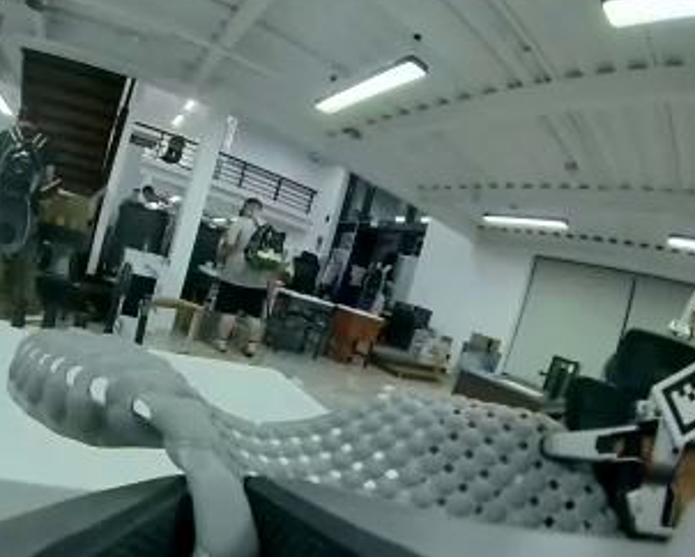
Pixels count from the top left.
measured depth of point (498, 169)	432 cm
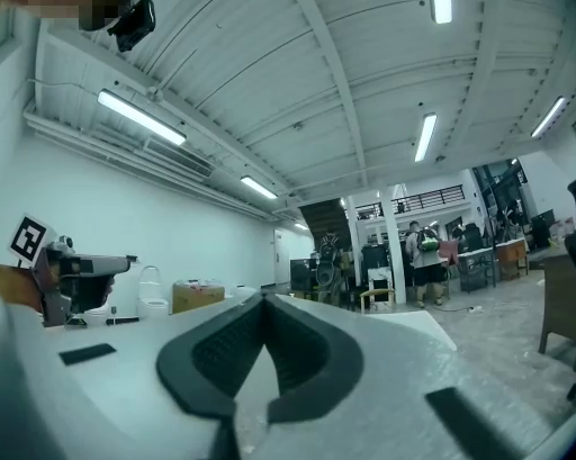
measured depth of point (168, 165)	230 cm
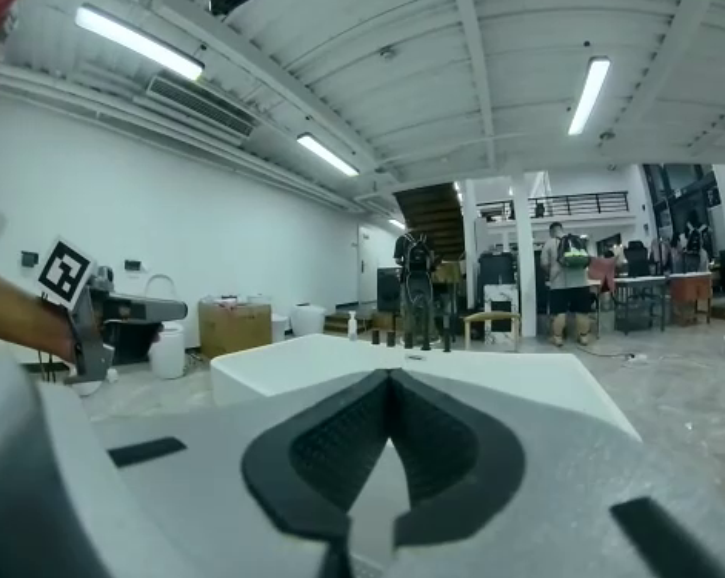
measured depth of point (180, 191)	242 cm
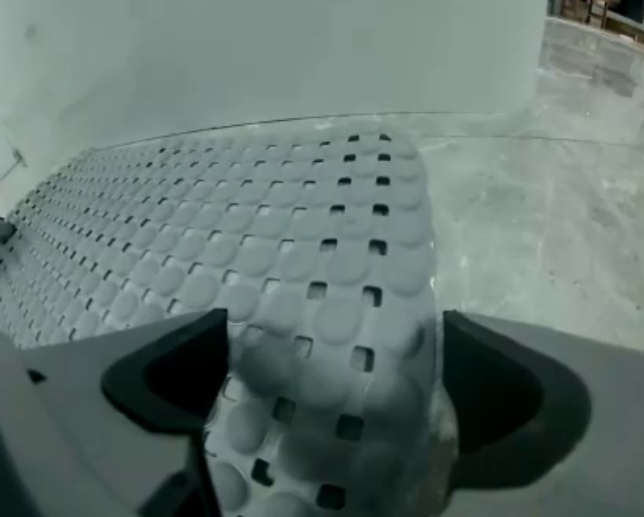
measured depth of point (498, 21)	12 cm
